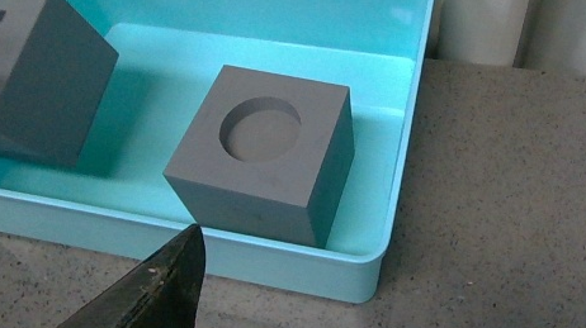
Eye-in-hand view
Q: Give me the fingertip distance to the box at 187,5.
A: 41.3 centimeters.
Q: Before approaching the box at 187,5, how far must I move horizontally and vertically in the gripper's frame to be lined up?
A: 16.7 centimeters left / 6.5 centimeters down.
